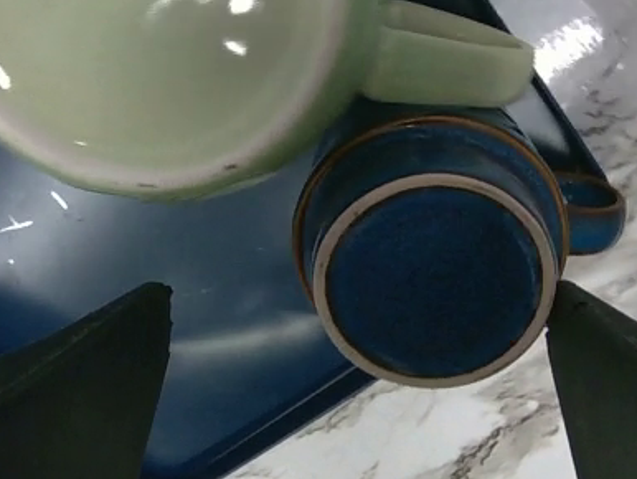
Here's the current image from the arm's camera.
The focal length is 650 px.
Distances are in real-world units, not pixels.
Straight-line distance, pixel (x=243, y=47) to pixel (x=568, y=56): 120 millimeters.
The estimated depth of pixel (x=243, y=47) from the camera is 107 millimeters.
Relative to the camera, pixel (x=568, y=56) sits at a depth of 186 millimeters.
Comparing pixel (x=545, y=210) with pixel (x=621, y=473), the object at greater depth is pixel (x=545, y=210).
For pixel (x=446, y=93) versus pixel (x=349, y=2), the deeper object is pixel (x=446, y=93).
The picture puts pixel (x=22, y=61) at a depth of 111 millimeters.
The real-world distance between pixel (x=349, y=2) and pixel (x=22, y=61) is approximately 55 millimeters.
